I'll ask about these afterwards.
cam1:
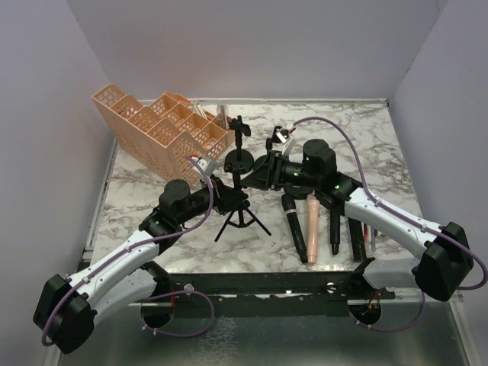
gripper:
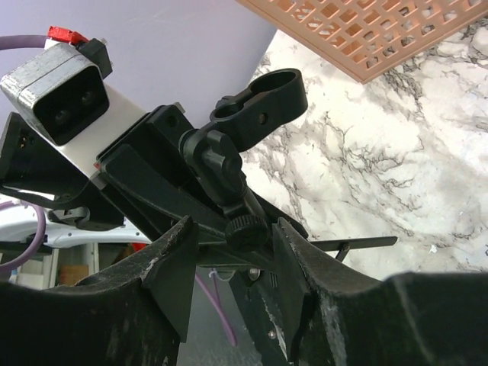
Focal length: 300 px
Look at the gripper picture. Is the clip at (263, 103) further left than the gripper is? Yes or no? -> no
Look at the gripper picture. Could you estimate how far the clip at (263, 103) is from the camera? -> 5.6 in
